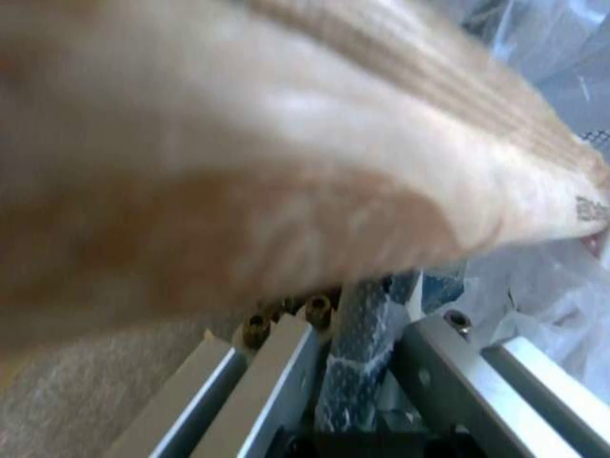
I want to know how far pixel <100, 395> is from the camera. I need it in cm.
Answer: That's 26.5cm.
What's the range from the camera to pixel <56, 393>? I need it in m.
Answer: 0.256m or so.
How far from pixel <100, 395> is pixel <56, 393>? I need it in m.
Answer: 0.033m or so.
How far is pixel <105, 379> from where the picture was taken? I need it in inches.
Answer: It's roughly 10.6in from the lens.
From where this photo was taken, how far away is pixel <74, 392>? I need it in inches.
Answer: About 10.2in from the camera.
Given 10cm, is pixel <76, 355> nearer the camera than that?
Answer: no
